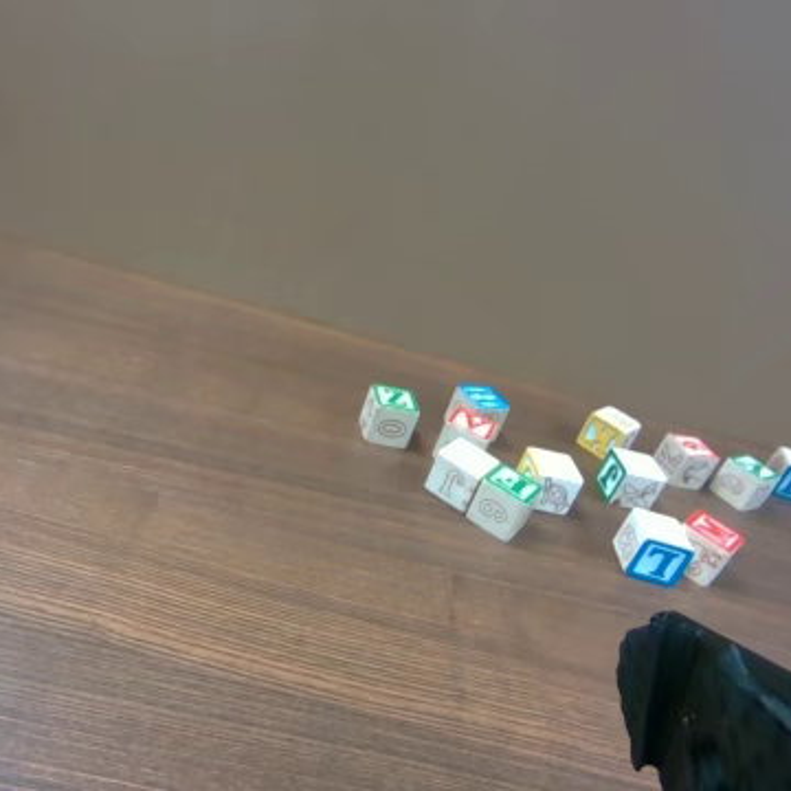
Question: Tool tip moves 70 centimeters along its heading. Still short of the small red-faced pale wooden cube seen at (717, 539) afterwards? Reply YES or NO.
Answer: NO

Question: Given the gripper's current pointing direction, how far ahead of the fingertips is the green-faced cube seen at (390, 416)? Tell me briefly.
Answer: About 34.3 centimeters along the axis.

Question: Where is the green-faced cube seen at (390, 416) left-right relative to the gripper fingers, and how far? Tell me briefly.
Answer: Maybe 5.9 centimeters to the right.

